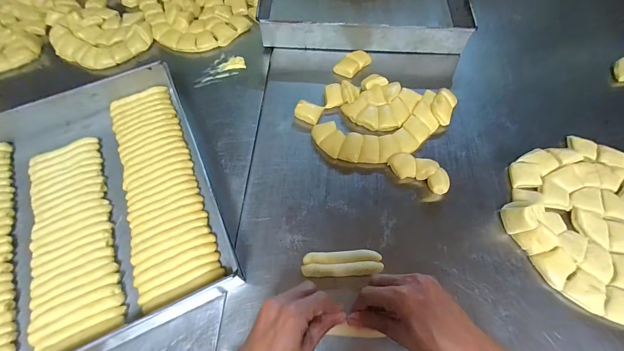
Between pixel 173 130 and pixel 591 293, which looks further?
pixel 173 130

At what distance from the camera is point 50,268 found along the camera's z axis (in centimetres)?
39.4

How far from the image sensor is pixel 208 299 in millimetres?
392

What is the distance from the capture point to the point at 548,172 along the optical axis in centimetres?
45.6

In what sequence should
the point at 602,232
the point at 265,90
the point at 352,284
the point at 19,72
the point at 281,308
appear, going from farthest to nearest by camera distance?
the point at 19,72, the point at 265,90, the point at 602,232, the point at 352,284, the point at 281,308

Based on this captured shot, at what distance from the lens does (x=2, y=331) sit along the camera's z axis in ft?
1.187

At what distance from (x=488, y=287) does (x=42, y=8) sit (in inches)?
40.68

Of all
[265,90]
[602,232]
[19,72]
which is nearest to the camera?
[602,232]

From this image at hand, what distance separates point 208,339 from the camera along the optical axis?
37.7 cm

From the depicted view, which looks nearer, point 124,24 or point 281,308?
point 281,308

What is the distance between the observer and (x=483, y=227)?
427 mm

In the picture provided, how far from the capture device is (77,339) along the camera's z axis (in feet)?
1.149

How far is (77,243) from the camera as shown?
0.412m

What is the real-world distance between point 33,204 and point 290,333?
1.447ft

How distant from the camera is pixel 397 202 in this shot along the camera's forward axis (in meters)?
0.449

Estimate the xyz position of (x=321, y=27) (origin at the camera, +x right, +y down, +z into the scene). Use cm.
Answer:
(1.9, -28.1, 56.9)

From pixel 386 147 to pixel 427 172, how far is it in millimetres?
75

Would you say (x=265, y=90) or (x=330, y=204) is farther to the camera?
(x=265, y=90)

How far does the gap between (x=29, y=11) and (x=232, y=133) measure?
23.85 inches

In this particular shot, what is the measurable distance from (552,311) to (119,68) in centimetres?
81.9

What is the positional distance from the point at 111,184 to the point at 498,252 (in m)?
0.587

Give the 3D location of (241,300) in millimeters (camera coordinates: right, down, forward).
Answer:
(-92, 162, 389)

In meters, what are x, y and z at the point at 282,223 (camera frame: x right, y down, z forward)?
(-0.042, 0.069, 0.430)
